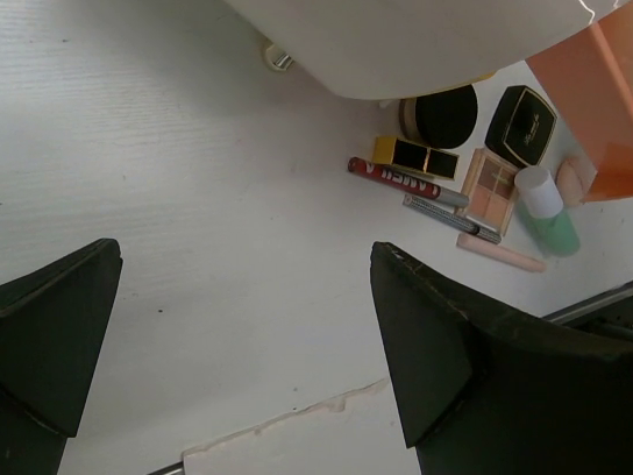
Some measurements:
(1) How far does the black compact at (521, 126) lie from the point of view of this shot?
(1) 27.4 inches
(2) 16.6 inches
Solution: 2
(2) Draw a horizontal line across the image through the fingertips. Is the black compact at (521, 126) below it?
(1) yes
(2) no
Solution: 2
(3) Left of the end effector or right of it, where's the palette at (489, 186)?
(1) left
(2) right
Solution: 2
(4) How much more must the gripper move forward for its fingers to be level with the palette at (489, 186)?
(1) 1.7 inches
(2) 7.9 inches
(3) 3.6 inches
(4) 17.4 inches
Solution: 2
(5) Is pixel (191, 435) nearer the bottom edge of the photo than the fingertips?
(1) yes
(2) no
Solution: 1
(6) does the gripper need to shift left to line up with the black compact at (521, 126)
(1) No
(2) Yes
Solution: 1
